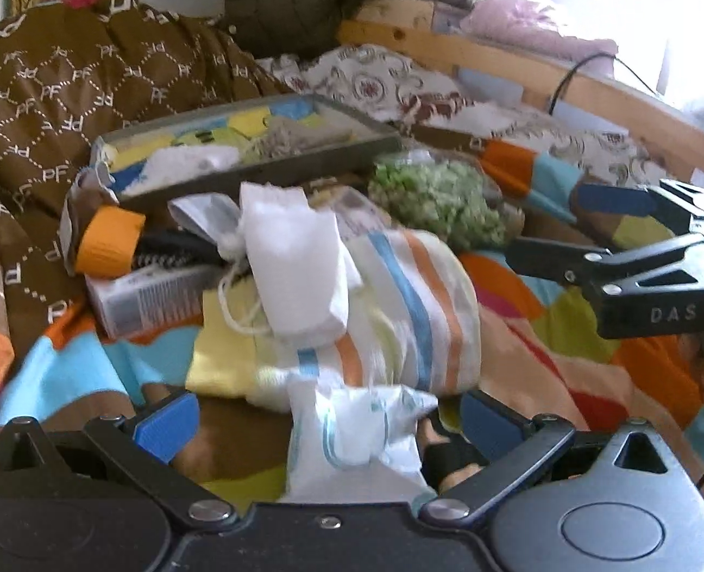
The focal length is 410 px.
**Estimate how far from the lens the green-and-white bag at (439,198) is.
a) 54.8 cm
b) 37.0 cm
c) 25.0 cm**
b

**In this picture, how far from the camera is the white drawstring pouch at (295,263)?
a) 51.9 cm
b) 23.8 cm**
b

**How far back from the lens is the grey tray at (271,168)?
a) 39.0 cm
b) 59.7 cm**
a

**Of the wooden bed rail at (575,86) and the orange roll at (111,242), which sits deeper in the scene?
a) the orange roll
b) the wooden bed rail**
b

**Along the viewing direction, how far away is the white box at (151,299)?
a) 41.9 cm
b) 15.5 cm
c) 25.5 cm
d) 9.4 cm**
c

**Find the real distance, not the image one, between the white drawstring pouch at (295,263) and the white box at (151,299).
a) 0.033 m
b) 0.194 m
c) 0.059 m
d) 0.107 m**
d

